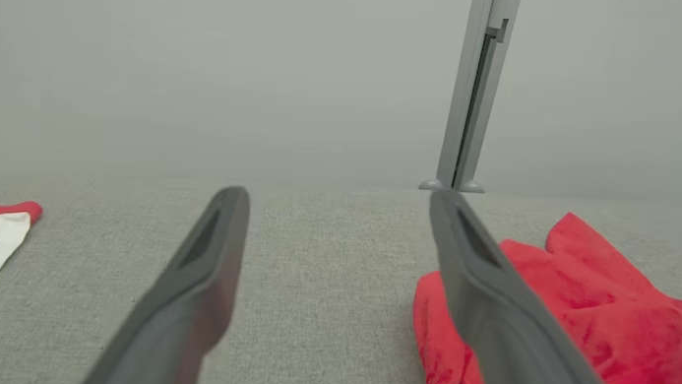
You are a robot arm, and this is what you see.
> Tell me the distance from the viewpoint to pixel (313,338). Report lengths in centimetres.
roughly 27.7 centimetres
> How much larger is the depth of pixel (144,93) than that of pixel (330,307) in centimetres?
roughly 38.7 centimetres
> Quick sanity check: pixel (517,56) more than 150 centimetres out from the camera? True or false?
false
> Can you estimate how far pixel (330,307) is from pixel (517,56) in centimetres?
roughly 54.7 centimetres
